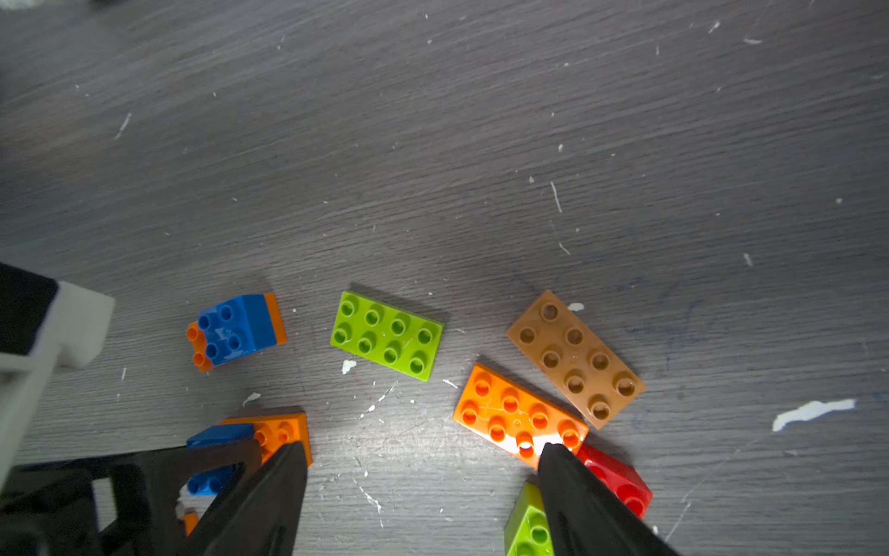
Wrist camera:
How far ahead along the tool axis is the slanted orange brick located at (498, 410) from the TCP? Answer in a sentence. For the fingertips to be even with the slanted orange brick located at (498, 410), the arm must advance 2.3 in.
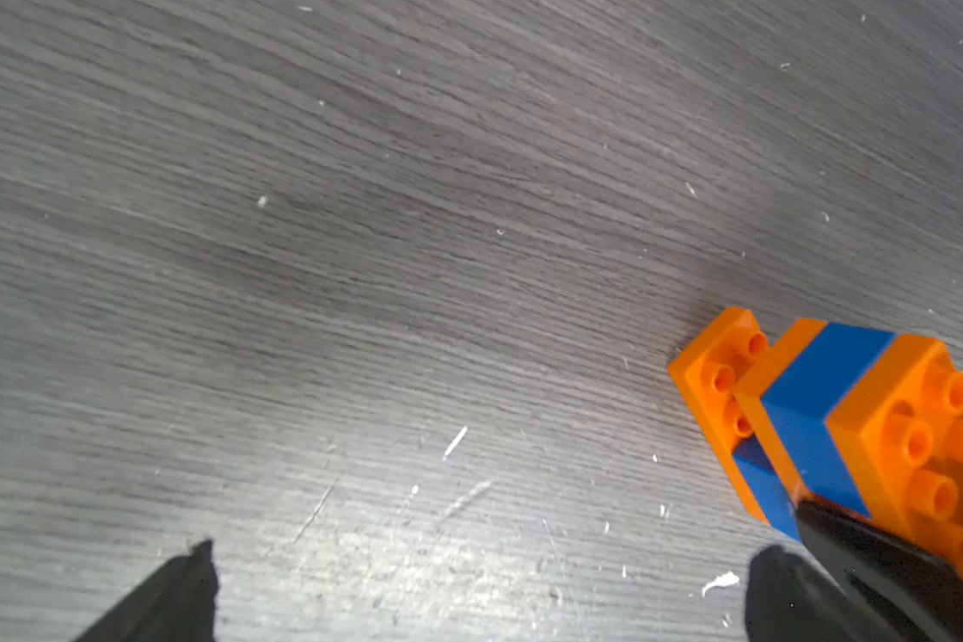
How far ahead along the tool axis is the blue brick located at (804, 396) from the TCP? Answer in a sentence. For the fingertips to be even with the blue brick located at (804, 396), the arm must advance 2.1 in.
